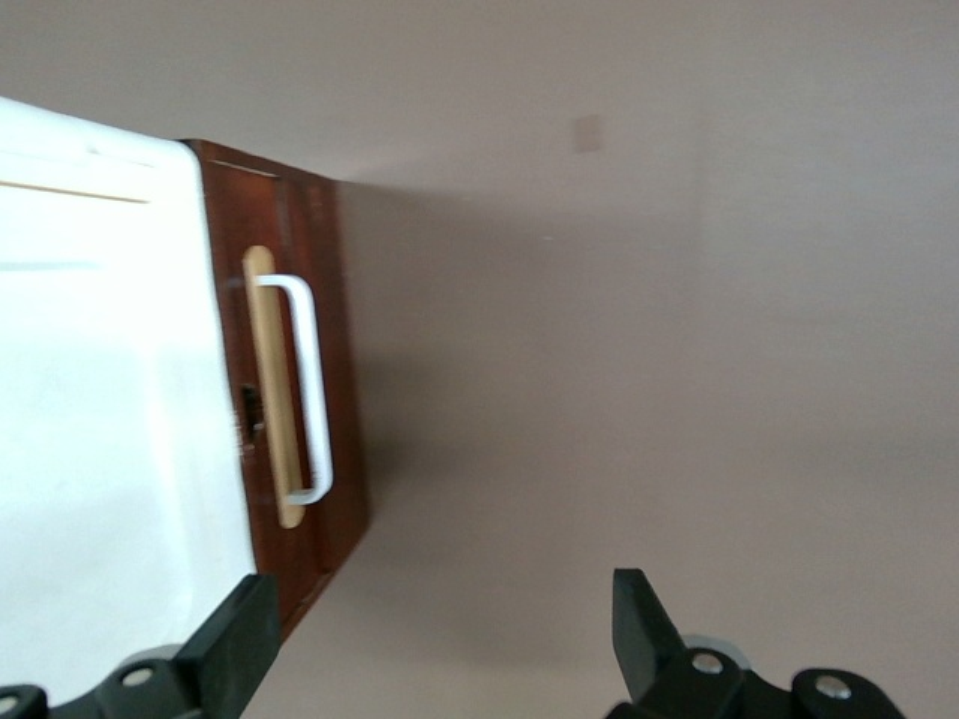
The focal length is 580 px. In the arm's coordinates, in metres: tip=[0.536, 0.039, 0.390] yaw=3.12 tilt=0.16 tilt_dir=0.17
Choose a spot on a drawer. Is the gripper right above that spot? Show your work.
Drawer: pixel (337, 406)
Spot straight below the gripper: (535, 341)
Error right in the image ≈ -0.175 m
Error up in the image ≈ -0.054 m
Image right, in the arm's axes = (cos(yaw), sin(yaw)) = (cos(3.12), sin(3.12)) = (-1.000, 0.022)
Image up, in the arm's axes = (-sin(yaw), cos(yaw)) = (-0.022, -1.000)
Move = error right * image right + error up * image up = -0.175 * (-1.000, 0.022) + (-0.054) * (-0.022, -1.000) = (0.176, 0.050) m
New position = tip + move = (0.536, 0.039) + (0.176, 0.050) = (0.712, 0.089) m
Length of the move = sqrt(0.176^2 + 0.050^2) = 0.183 m
Lined up (within 0.02 m)? 0.183 >= 0.02, so no
